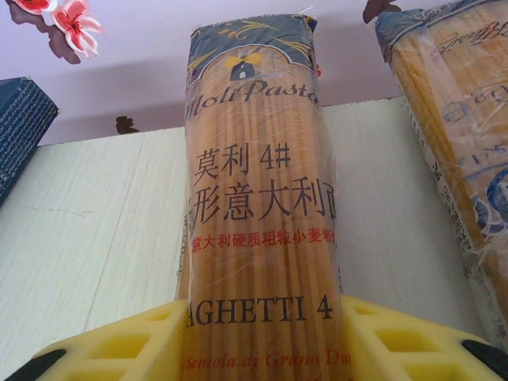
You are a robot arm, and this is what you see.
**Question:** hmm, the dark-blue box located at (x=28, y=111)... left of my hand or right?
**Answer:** left

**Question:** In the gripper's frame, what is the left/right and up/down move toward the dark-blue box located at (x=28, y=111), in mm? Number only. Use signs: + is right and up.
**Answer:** -148, 36

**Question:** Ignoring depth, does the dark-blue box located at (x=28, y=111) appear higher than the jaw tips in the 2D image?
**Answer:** yes

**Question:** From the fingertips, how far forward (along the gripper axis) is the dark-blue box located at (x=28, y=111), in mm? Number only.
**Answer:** 131

